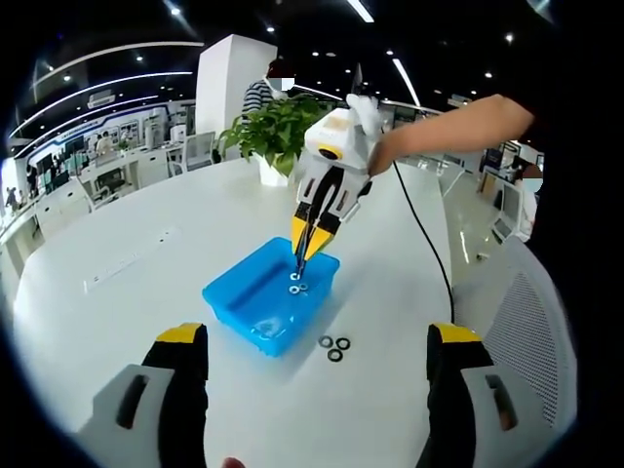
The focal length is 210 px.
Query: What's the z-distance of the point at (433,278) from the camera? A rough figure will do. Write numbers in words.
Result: thirty-six centimetres
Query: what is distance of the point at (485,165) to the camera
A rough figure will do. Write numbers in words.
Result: three hundred fifty-nine centimetres
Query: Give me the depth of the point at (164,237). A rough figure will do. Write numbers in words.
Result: forty centimetres
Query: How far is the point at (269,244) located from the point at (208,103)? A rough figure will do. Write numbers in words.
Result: three hundred fifty centimetres
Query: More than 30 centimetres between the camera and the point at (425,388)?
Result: nope
